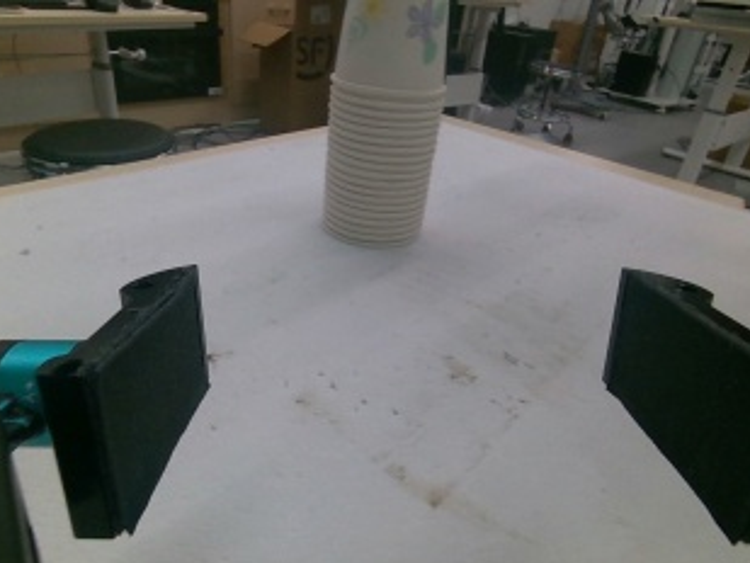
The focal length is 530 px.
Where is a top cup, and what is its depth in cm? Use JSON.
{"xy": [391, 49], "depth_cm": 29.6}
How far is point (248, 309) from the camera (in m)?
0.280
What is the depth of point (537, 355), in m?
0.268
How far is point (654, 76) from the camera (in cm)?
392.7
